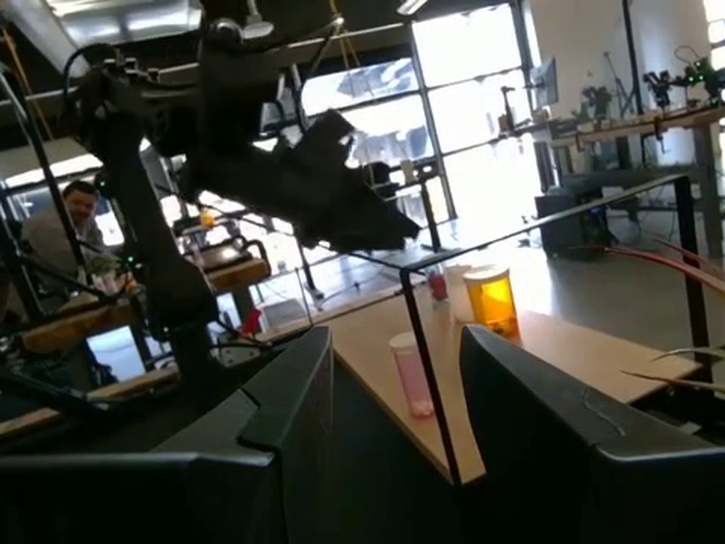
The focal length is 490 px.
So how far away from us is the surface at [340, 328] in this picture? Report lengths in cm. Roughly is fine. 65 centimeters from the camera.
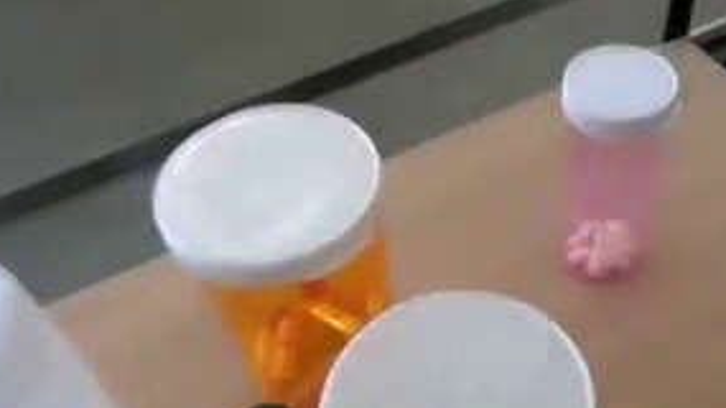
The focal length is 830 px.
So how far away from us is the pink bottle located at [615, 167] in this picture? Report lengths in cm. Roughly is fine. 19 centimeters from the camera.
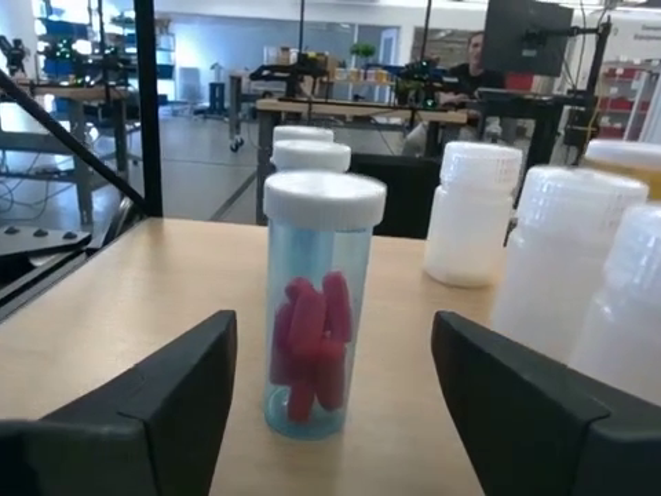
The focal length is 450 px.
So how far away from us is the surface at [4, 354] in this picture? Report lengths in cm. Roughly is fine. 13 centimeters from the camera.
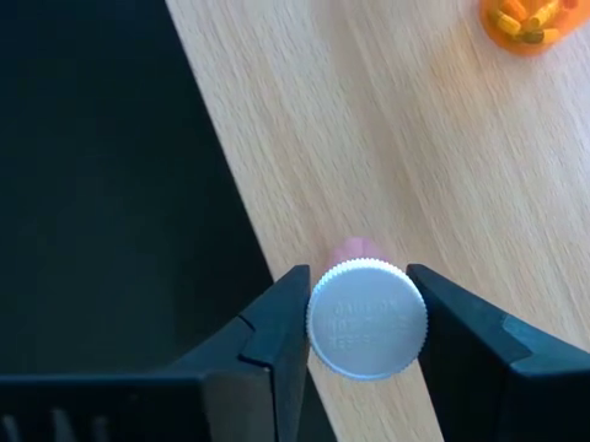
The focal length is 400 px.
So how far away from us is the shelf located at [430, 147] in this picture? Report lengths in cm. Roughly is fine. 16 centimeters from the camera.
